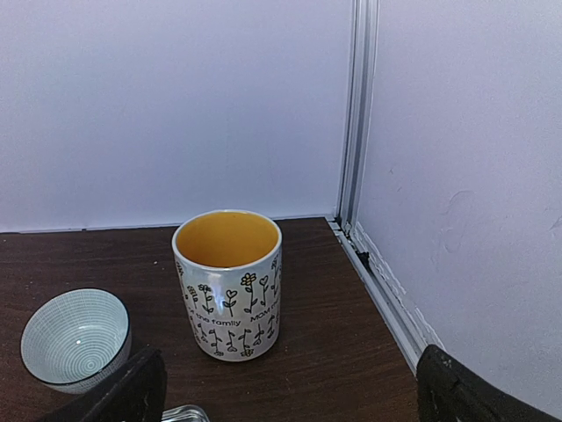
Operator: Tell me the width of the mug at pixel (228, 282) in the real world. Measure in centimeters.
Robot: 8.1 centimetres or so.
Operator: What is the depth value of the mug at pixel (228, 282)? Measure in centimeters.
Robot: Roughly 20.2 centimetres from the viewpoint.
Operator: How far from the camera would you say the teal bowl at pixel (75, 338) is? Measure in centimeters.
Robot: 22.6 centimetres, roughly.
